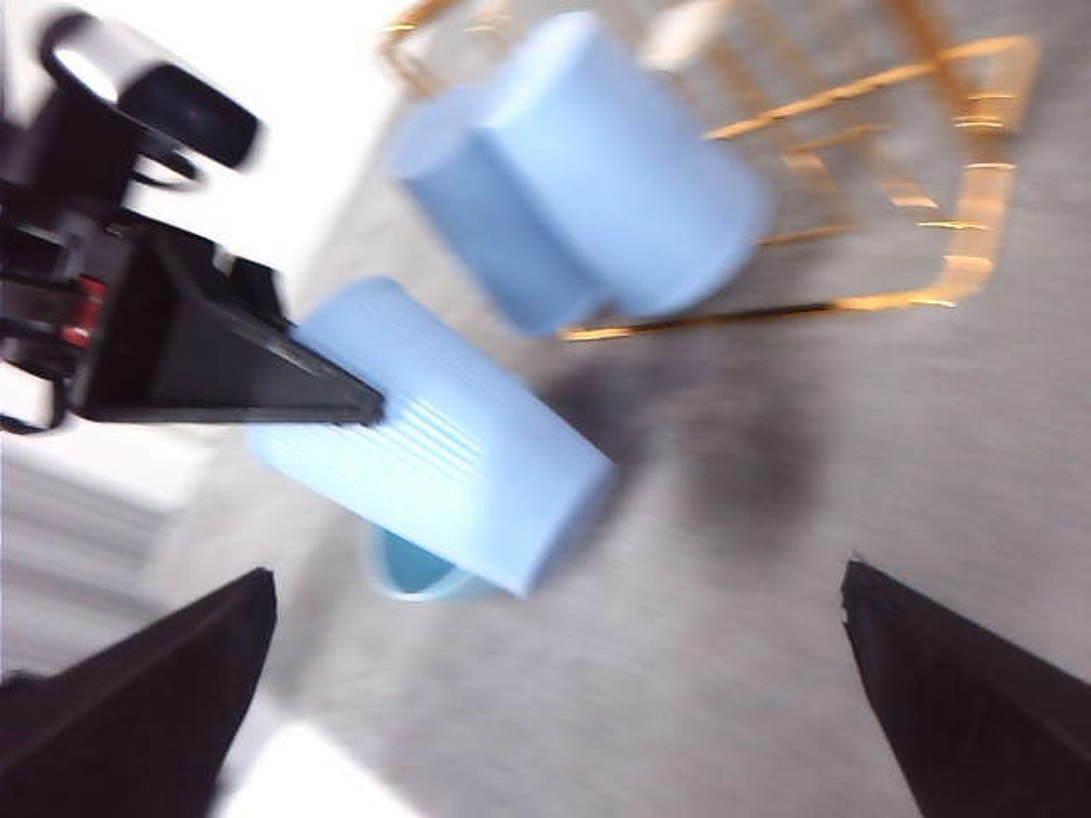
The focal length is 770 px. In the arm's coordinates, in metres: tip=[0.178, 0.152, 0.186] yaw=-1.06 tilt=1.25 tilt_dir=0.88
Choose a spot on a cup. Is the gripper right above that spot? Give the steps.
Cup: pixel (444, 460)
Where the gripper would land: (1001, 794)
Gap right in the picture ~ -0.086 m
Gap up in the picture ~ 0.088 m
Picture right, in the arm's axes = (cos(yaw), sin(yaw)) = (cos(-1.06), sin(-1.06)) = (0.489, -0.872)
Picture up, in the arm's axes = (-sin(yaw), cos(yaw)) = (0.872, 0.489)
Move = gap right * picture right + gap up * picture up = -0.086 * (0.489, -0.872) + 0.088 * (0.872, 0.489) = (0.035, 0.118) m
New position = tip + move = (0.178, 0.152) + (0.035, 0.118) = (0.213, 0.270) m
Distance to move = sqrt(0.035**2 + 0.118**2) = 0.123 m
Lined up (within 0.02 m)? 0.123 >= 0.02, so no
